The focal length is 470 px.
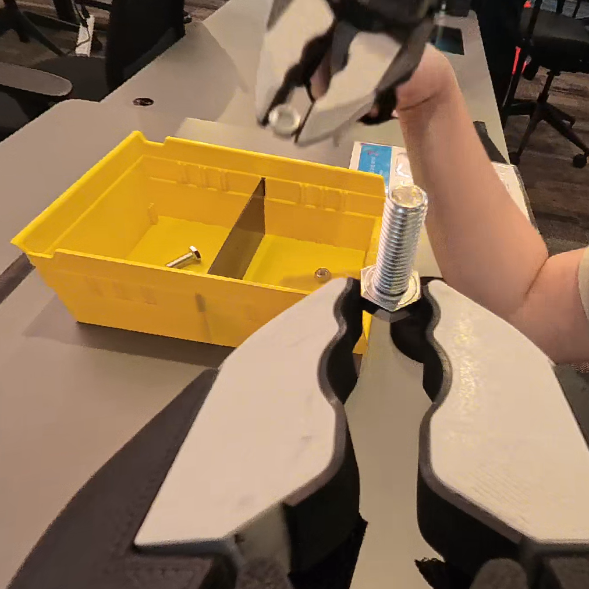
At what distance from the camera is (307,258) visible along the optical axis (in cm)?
58.0

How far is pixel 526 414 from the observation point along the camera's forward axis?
7.5 cm

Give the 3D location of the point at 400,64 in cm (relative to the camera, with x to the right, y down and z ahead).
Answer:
(7.0, -14.2, 28.8)

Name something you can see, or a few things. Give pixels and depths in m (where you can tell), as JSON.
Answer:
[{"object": "loose nut", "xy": [322, 273]}, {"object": "silver bolt", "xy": [397, 242], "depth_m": 0.105}, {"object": "yellow bin", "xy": [88, 272], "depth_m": 0.438}, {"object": "grey table", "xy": [16, 423], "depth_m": 0.431}, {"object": "small bolt", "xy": [184, 258]}]

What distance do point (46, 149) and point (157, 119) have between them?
0.564ft

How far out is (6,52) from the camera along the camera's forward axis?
9.147 feet

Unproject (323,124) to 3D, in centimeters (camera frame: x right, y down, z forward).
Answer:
(2.2, -9.8, 27.8)

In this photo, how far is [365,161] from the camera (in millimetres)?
765

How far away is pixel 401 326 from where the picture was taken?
18.73 inches

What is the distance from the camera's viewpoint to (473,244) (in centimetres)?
38.3

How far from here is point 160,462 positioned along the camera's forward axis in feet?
0.26

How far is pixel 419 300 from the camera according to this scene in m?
0.12
